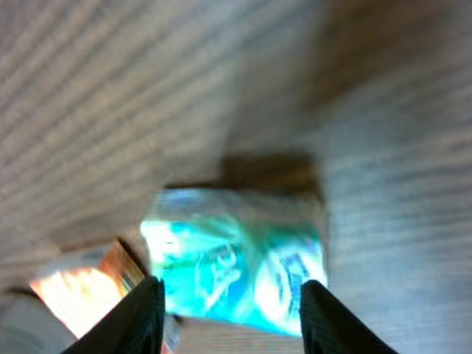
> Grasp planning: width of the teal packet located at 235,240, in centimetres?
7.1 cm.
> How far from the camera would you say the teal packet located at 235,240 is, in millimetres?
128 mm.
